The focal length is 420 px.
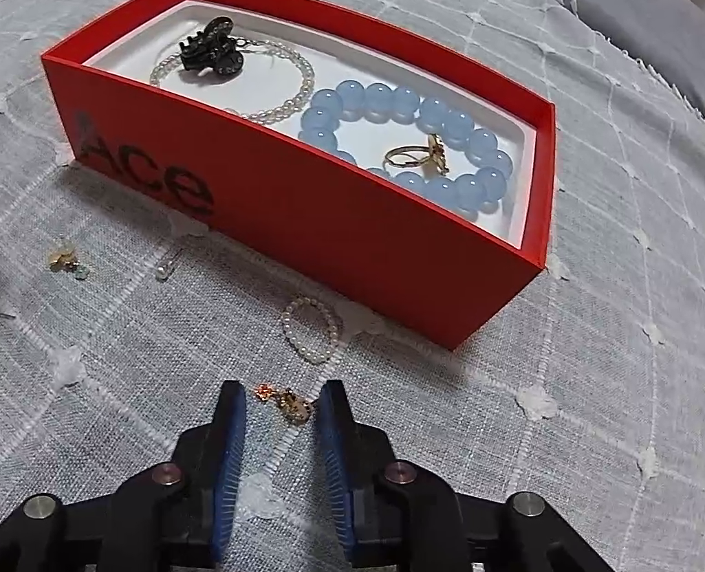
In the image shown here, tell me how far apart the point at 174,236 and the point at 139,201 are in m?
0.023

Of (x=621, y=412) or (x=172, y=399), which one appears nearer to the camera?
(x=172, y=399)

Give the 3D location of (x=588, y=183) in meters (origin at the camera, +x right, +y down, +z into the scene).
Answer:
(0.151, -0.063, 0.232)

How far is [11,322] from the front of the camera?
109mm

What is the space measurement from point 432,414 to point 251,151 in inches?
3.83

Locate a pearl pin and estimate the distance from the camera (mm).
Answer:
(168, 268), 135 mm

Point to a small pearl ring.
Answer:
[312, 328]

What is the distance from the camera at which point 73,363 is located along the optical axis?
110mm

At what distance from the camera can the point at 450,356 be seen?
0.475ft

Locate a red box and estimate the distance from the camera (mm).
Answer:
(338, 242), 126 mm

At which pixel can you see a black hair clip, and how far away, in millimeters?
(212, 49), 139 millimeters

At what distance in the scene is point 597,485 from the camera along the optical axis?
131mm

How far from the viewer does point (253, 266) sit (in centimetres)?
14.5

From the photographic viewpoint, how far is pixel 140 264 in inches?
5.30

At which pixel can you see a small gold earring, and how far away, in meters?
(287,398), 0.124 meters

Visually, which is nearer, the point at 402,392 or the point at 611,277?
the point at 402,392

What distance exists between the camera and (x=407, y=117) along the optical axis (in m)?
0.143

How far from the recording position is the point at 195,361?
12.3 centimetres

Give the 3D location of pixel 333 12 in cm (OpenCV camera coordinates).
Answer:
(-0.3, -11.5, 15.2)

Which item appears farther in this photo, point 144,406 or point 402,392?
point 402,392

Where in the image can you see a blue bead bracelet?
[421,125]

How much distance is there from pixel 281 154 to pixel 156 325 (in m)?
0.067

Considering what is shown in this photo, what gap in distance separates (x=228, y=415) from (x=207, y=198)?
7.4 centimetres
